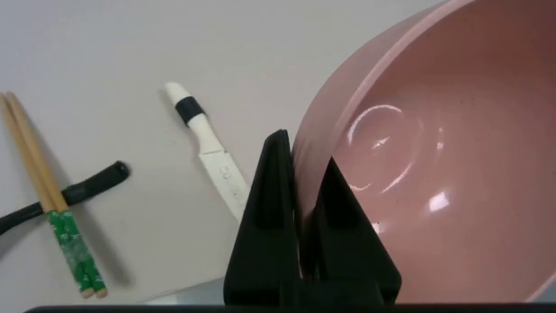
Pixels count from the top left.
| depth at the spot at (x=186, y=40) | 37.8 cm |
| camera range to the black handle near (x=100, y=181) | 25.6 cm |
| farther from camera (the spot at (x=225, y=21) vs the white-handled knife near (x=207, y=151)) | the spot at (x=225, y=21) |
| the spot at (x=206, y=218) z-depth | 26.2 cm |
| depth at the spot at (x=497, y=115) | 14.5 cm |
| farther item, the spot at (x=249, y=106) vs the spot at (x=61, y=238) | the spot at (x=249, y=106) |
